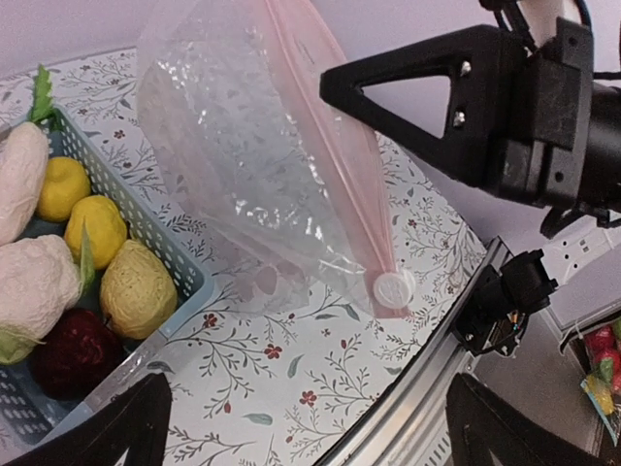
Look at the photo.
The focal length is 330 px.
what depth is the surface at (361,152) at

0.143 metres.

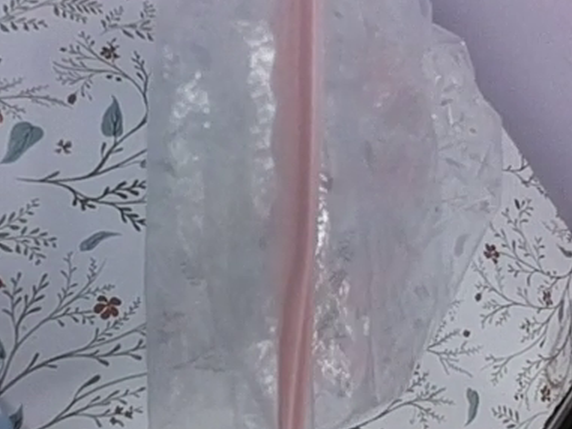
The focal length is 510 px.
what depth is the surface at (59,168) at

0.280 metres.

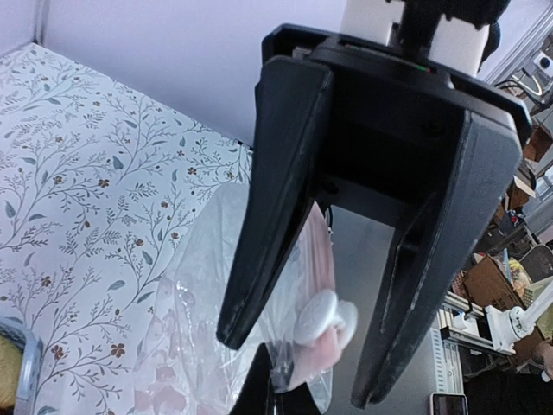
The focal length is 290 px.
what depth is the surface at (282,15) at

0.488 metres.

